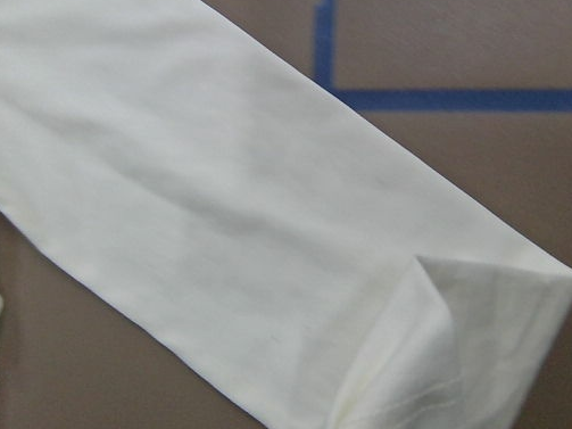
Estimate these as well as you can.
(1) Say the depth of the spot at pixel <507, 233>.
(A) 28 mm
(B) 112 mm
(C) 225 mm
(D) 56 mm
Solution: C
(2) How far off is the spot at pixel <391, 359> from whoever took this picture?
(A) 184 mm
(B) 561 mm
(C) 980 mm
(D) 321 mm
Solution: A
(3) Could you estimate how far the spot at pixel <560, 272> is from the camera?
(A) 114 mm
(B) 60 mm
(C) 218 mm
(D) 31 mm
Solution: C
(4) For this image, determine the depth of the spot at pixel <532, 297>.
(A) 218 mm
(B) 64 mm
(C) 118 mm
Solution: A
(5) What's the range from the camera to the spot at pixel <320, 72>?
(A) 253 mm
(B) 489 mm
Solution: A
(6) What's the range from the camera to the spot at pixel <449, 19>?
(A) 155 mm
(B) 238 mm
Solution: B
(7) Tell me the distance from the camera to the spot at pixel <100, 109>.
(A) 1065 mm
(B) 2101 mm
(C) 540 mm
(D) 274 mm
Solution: D
